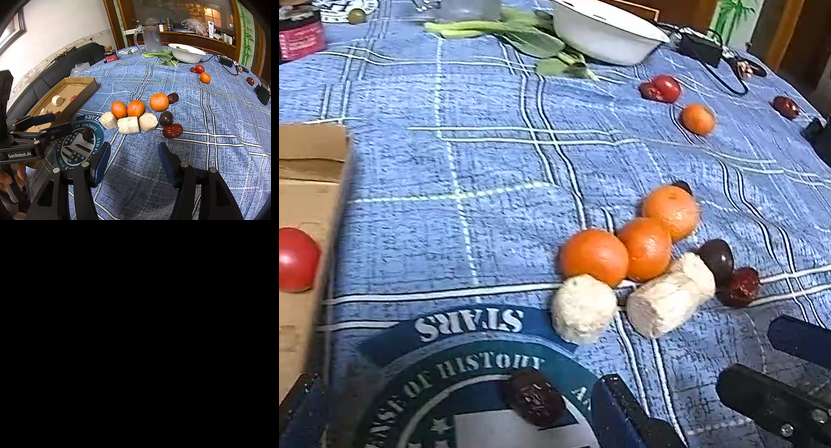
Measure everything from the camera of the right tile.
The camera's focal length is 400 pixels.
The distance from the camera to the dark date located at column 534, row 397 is 145 mm.
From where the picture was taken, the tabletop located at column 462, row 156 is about 236 mm away.
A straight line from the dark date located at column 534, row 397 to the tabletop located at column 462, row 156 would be 149 mm long.
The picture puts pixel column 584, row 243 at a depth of 190 mm.
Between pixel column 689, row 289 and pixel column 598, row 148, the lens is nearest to pixel column 689, row 289.
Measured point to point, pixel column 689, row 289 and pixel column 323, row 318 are 175 mm apart.
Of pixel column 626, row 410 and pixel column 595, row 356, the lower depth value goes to pixel column 626, row 410.
